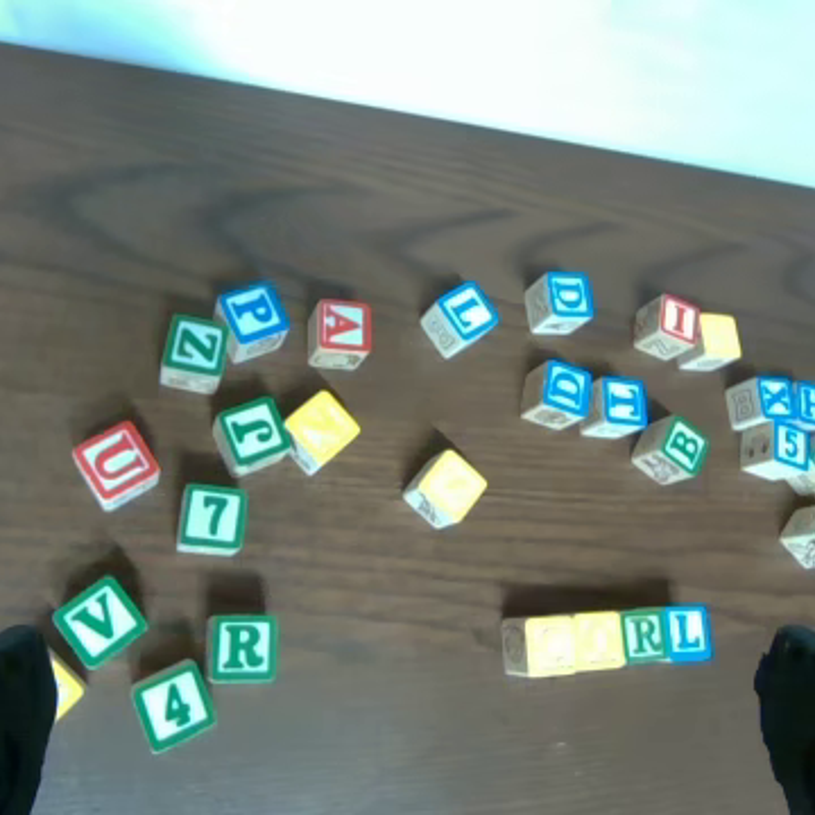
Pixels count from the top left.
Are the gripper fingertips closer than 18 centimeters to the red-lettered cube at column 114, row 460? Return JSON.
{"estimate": false}
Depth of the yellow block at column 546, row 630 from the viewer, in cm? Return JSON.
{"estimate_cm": 39.7}
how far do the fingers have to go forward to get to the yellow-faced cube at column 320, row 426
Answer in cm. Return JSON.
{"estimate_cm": 27.3}
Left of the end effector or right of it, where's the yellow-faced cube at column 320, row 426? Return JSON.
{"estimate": "left"}
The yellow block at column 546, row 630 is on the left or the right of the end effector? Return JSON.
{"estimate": "right"}
